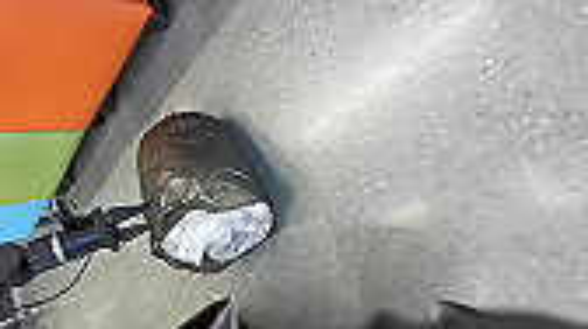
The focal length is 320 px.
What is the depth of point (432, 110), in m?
0.483
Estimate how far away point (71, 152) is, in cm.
119.1
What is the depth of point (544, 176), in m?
0.405
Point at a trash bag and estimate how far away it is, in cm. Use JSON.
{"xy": [208, 215], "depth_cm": 59.7}
